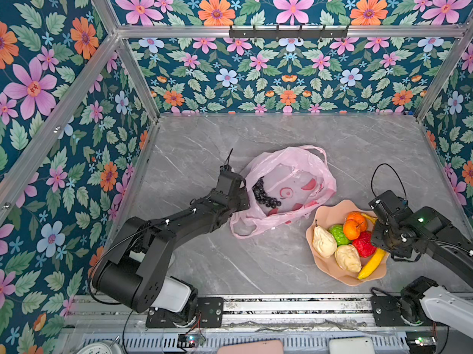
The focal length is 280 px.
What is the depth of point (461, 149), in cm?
101.9
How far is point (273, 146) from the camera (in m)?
1.129
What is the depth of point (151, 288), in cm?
46.4
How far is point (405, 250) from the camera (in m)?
0.702
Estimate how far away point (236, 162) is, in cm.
107.0
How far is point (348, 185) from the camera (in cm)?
101.3
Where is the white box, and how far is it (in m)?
(362, 343), 0.689 m
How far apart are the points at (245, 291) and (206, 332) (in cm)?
13.8
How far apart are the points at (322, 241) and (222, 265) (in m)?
0.312
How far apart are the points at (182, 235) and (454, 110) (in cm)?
103.7
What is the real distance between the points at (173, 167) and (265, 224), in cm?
44.9
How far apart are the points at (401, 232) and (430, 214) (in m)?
0.070
